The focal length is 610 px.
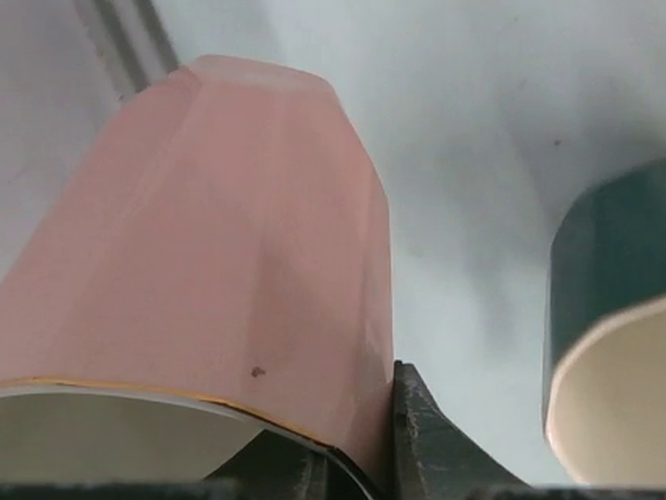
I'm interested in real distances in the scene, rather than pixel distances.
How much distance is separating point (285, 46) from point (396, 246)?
0.313 ft

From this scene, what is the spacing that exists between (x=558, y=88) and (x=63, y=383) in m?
0.200

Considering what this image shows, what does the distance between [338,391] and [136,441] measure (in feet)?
0.183

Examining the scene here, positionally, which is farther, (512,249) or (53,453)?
(512,249)

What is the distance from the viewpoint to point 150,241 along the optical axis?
109mm

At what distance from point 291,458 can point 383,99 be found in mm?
184

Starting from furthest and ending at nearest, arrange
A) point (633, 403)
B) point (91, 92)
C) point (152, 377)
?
point (91, 92) > point (633, 403) > point (152, 377)

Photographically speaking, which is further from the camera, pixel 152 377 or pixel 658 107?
pixel 658 107

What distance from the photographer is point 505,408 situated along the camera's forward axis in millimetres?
304

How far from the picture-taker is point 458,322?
28.7 centimetres

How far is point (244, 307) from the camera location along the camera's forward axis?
0.104 meters

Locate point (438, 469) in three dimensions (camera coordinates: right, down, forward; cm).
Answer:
(1.4, 2.9, 7.9)

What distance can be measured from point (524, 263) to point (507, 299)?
0.020 meters

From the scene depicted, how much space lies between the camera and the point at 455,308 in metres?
0.283

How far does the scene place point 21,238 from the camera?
262mm

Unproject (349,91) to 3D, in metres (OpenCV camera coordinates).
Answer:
(0.007, -0.062, 0.248)

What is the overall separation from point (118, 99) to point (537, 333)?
0.231 metres

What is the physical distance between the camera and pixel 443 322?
289 mm

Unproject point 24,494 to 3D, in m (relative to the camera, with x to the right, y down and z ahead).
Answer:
(-0.018, 0.014, 0.035)

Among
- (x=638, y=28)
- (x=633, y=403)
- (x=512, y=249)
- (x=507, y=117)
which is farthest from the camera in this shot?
(x=512, y=249)

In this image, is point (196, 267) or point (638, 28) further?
point (638, 28)

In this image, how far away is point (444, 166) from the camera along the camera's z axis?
25.2cm

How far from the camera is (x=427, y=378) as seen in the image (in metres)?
0.309
